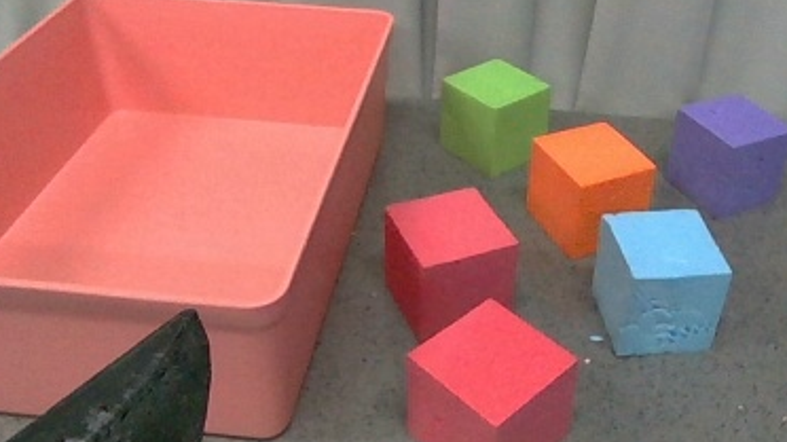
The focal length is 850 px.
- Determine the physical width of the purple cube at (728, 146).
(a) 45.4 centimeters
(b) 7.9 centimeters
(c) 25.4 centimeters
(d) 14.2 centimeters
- (b) 7.9 centimeters
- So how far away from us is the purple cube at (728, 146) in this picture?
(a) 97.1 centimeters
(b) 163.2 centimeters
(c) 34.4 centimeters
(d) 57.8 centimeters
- (d) 57.8 centimeters
